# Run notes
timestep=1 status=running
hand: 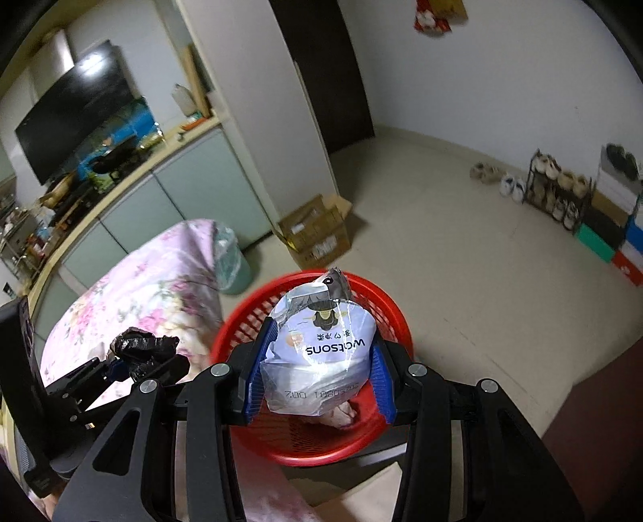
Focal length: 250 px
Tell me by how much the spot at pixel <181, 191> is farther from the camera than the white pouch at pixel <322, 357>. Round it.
92 centimeters
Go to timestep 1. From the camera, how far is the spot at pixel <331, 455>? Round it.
15 centimeters
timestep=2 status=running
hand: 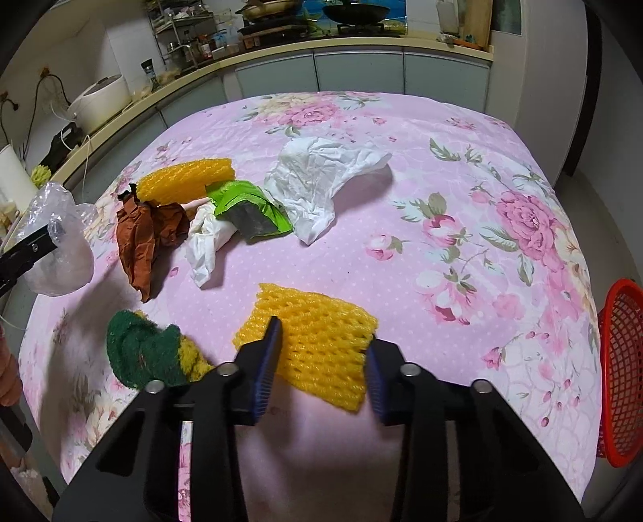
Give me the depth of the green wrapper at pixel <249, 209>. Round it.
16 centimeters
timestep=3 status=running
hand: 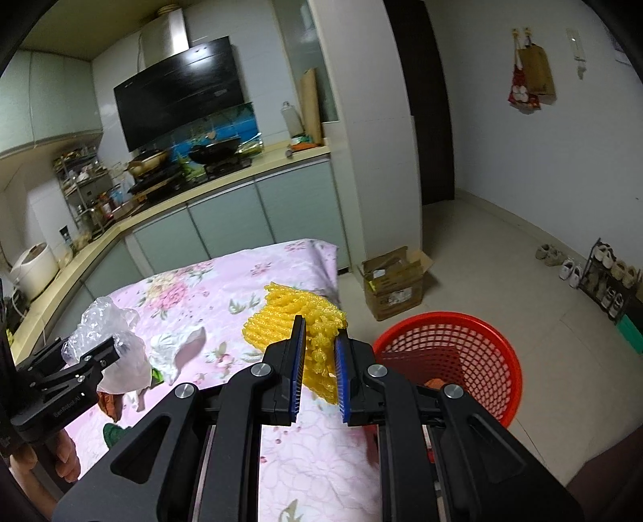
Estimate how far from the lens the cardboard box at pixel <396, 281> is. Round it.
106 centimeters
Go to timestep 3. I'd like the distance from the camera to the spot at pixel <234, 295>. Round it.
42 centimeters
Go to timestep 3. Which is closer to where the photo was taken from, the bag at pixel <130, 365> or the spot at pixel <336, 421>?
the bag at pixel <130, 365>
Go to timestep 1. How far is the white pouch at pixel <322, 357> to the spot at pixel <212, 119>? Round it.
118 centimeters
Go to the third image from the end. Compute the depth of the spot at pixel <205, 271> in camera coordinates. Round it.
39 centimeters
